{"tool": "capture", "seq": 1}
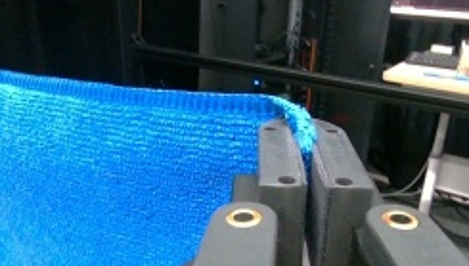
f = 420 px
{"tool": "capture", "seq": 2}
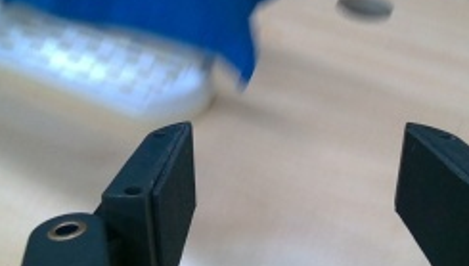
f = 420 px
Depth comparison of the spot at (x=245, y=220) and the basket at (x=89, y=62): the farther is the basket at (x=89, y=62).
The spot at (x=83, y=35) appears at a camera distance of 26 centimetres.
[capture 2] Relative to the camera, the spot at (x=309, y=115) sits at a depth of 26 centimetres.
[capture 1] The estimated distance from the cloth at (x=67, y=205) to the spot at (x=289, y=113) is 12 centimetres.
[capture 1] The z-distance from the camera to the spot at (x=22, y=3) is 126 centimetres.
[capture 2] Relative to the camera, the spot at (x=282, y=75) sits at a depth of 29 centimetres.
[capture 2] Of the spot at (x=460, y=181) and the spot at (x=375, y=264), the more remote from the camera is the spot at (x=375, y=264).
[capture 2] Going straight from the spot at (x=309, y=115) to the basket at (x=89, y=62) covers 13 centimetres.
